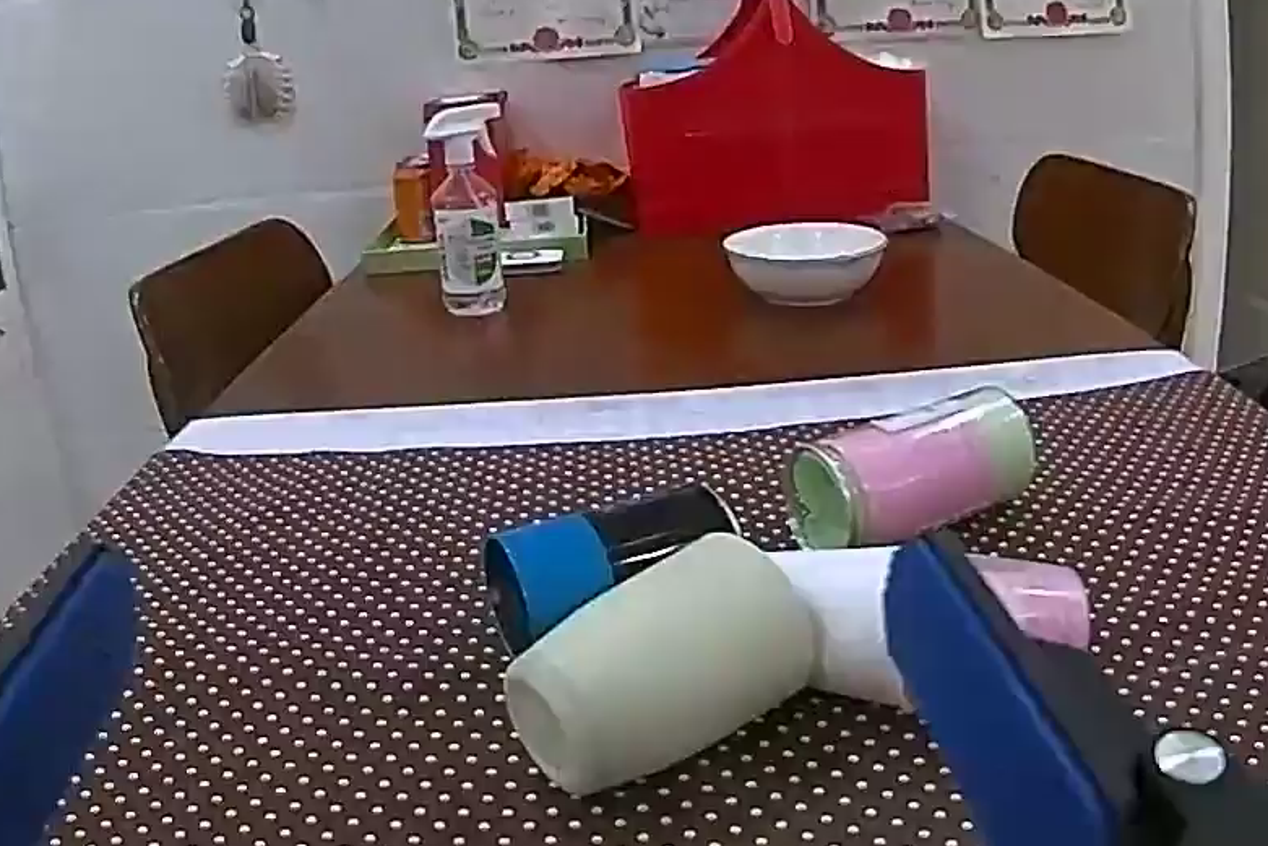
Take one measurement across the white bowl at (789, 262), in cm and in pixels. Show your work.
Physical size ≈ 14.9 cm
Opposite edges: (731, 264), (879, 264)
Size in the image = 879 - 731 = 148 px
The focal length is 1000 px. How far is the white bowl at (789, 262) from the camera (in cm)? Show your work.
Distance = focal length · physical size / size in the image = 1000 · 14.9 / 148 = 100.7 cm
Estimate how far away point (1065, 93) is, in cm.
142.2
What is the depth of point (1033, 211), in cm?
127.4
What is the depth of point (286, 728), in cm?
41.0
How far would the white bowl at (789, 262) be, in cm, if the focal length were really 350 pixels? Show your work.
Distance = focal length · physical size / size in the image = 350 · 14.9 / 148 = 35.2 cm
